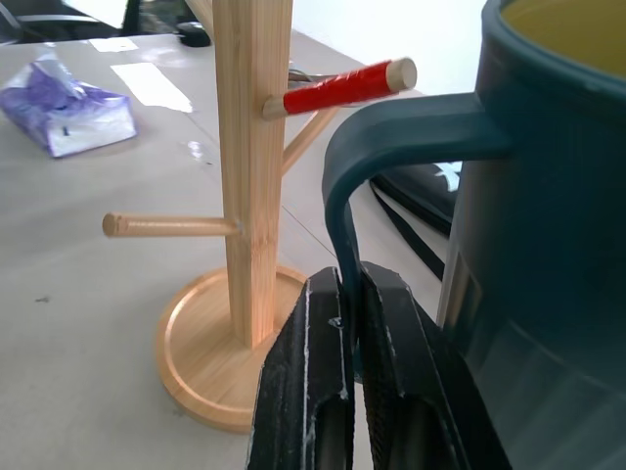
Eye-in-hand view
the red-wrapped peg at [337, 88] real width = 1.1 centimeters
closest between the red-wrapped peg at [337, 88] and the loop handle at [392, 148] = the loop handle
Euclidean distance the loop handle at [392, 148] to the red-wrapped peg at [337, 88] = 7.7 centimeters
